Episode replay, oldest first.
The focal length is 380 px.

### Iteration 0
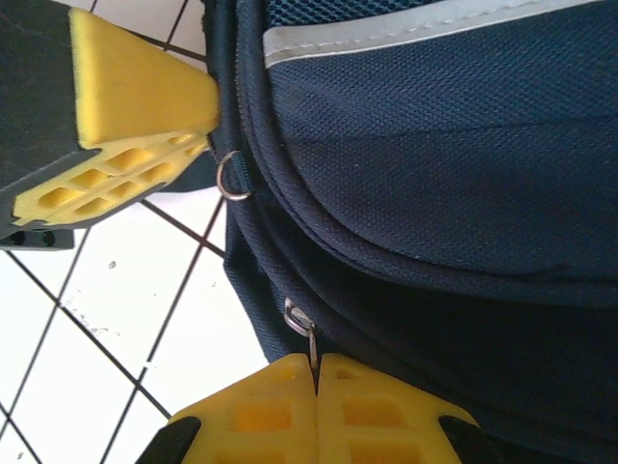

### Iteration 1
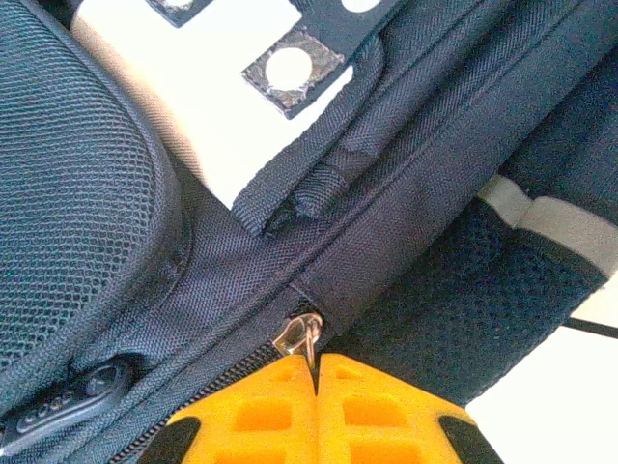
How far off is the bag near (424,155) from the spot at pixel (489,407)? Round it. 0.10 m
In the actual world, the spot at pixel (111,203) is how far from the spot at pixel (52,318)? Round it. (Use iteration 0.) 0.21 m
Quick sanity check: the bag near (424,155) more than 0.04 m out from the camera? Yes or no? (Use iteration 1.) yes
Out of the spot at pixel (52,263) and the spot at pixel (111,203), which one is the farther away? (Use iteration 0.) the spot at pixel (52,263)
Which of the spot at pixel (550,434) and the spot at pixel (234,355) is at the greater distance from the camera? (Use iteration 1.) the spot at pixel (550,434)
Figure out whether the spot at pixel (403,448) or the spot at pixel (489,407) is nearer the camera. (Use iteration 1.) the spot at pixel (403,448)
